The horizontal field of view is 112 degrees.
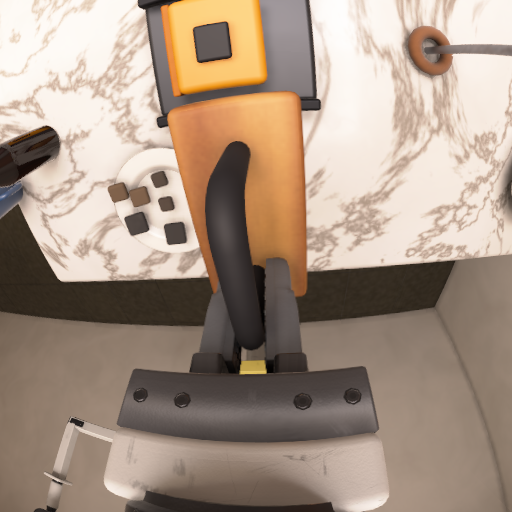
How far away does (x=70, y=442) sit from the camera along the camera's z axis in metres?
0.42

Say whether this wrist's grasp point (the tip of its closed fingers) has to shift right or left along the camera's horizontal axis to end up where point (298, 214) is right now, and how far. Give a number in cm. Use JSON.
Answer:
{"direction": "right", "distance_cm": 1.8}

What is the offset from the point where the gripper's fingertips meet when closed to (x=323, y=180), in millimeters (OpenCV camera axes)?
(98, -118, 232)

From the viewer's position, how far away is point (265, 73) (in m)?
0.23

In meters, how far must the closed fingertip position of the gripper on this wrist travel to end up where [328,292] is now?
1.76

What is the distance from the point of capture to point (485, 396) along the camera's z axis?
1.09 meters

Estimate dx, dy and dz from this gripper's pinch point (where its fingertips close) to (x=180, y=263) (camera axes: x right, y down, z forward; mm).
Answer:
(-138, 6, 334)

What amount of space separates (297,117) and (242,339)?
8.1cm

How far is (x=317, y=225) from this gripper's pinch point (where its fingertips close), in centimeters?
30.1

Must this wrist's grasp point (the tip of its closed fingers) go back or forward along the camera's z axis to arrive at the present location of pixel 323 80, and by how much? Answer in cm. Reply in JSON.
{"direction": "forward", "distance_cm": 14.6}

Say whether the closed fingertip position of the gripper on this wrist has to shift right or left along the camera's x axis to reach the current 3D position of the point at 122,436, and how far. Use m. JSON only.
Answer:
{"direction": "left", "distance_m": 0.035}

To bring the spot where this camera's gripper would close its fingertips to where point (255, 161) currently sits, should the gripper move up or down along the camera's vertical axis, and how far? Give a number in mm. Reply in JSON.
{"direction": "up", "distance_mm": 44}

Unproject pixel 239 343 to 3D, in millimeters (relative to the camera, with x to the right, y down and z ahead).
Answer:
(-6, 30, 87)

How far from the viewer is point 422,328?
1.77m

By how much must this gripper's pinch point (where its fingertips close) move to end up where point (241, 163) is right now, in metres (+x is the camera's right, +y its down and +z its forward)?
(-0.004, -0.034, -0.058)

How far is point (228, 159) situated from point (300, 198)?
0.04 metres

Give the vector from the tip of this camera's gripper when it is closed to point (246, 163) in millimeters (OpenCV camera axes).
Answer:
(-3, -36, -53)

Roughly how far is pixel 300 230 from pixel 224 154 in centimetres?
5.2

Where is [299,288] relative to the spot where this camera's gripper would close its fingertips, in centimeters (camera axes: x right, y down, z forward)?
(2.3, 0.9, 0.6)

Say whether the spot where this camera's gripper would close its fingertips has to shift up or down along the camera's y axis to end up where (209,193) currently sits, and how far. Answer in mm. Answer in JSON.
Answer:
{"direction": "up", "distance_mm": 23}
